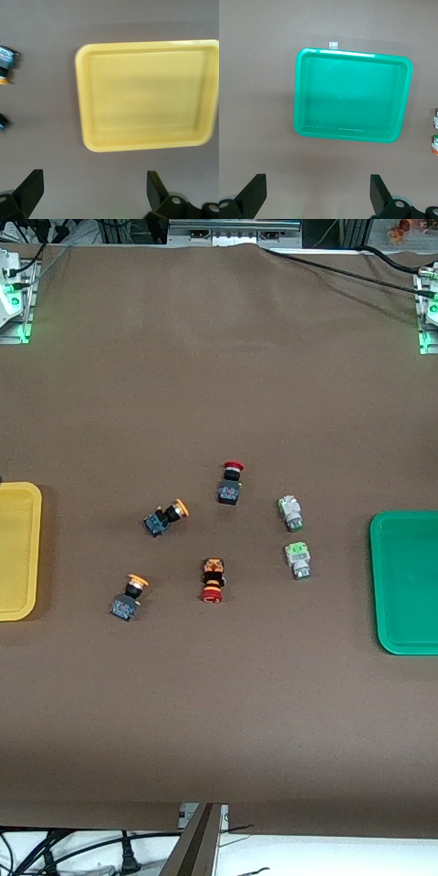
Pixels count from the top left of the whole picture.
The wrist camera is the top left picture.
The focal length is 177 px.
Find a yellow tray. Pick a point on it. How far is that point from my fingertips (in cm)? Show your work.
Where the fingertips would meet: pixel (97, 174), depth ≈ 16.4 cm
Yellow tray: pixel (148, 96), depth ≈ 44.4 cm
Ahead = object depth - fingertip depth = 44.4 - 16.4 = 28.0 cm
Right of the fingertips ≈ 11.2 cm
Down from the fingertips ≈ -9.5 cm
Distance = √(ahead² + right² + down²) = √(28.0² + 11.2² + (-9.5)²) = 31.6 cm
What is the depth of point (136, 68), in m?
0.42
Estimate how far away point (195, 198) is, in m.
0.57
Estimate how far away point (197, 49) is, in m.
0.41
